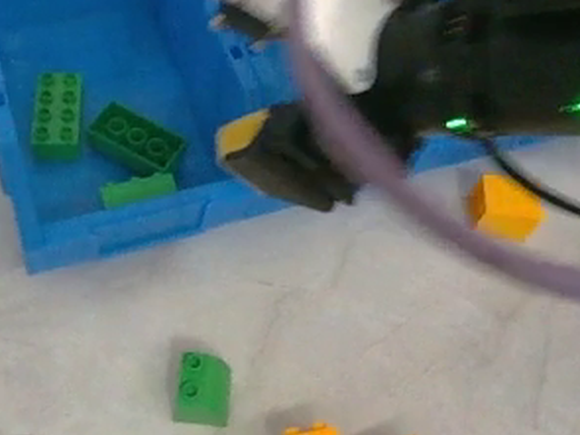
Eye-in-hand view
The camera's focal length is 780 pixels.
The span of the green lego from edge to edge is 3.4 cm.
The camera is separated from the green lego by 42.7 cm.
